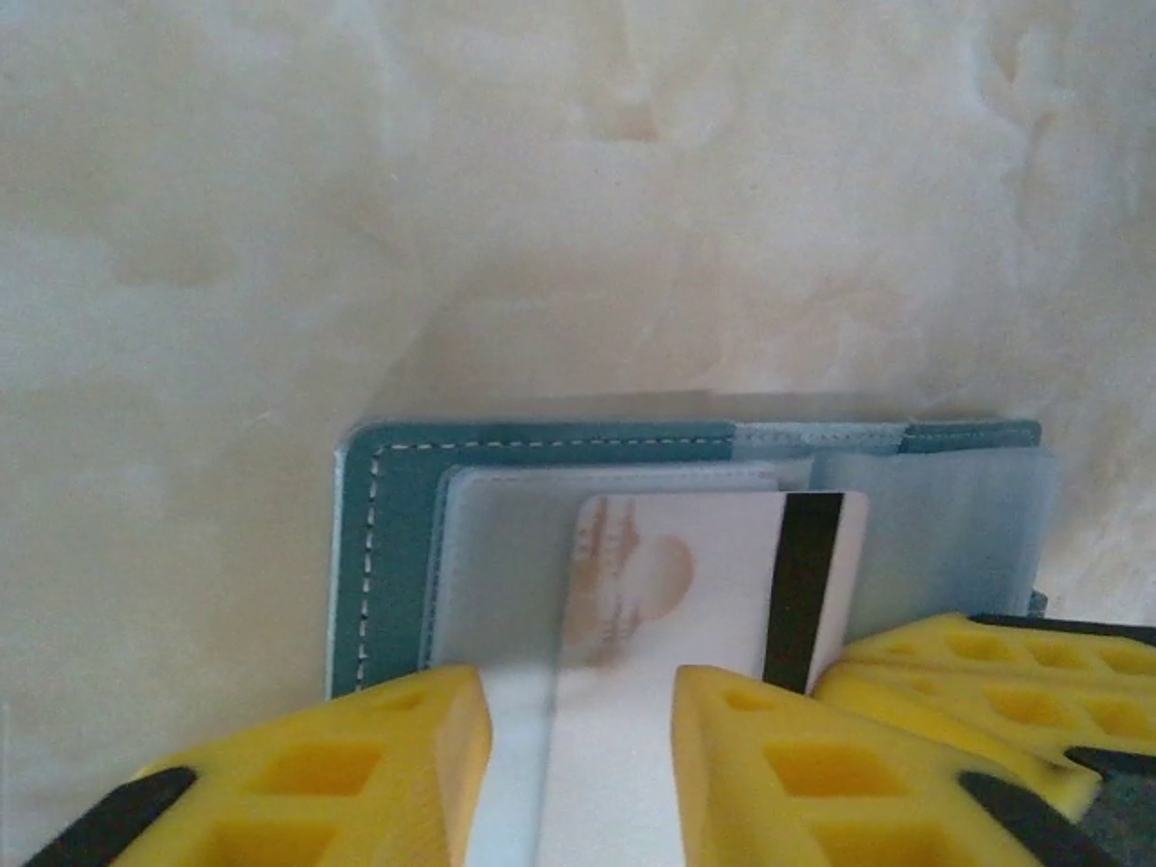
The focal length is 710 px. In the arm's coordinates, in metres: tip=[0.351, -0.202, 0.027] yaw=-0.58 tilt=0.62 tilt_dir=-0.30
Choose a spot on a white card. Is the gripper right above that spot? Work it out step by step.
White card: pixel (705, 562)
Going straight down, the gripper lands at: (552, 680)
Gap right in the image: about 0.024 m
Gap up in the image: about 0.012 m
Image right, in the arm's axes = (cos(yaw), sin(yaw)) = (cos(-0.58), sin(-0.58)) = (0.836, -0.548)
Image up, in the arm's axes = (-sin(yaw), cos(yaw)) = (0.548, 0.836)
Move = gap right * image right + gap up * image up = 0.024 * (0.836, -0.548) + 0.012 * (0.548, 0.836) = (0.027, -0.003) m
Target = tip + move = (0.351, -0.202) + (0.027, -0.003) = (0.378, -0.205) m
Distance to move = sqrt(0.027^2 + (-0.003)^2) = 0.027 m
Lined up (within 0.02 m)? 0.027 >= 0.02, so no
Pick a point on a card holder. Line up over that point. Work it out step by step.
Card holder: pixel (389, 544)
Going straight down, the gripper lands at: (552, 680)
Gap right in the image: about -0.020 m
Gap up in the image: about 0.023 m
Image right, in the arm's axes = (cos(yaw), sin(yaw)) = (cos(-0.58), sin(-0.58)) = (0.836, -0.548)
Image up, in the arm's axes = (-sin(yaw), cos(yaw)) = (0.548, 0.836)
Move = gap right * image right + gap up * image up = -0.020 * (0.836, -0.548) + 0.023 * (0.548, 0.836) = (-0.004, 0.030) m
Target = tip + move = (0.351, -0.202) + (-0.004, 0.030) = (0.347, -0.172) m
Distance to move = sqrt((-0.004)^2 + 0.030^2) = 0.030 m
Lined up already (within 0.02 m)? 0.030 >= 0.02, so no
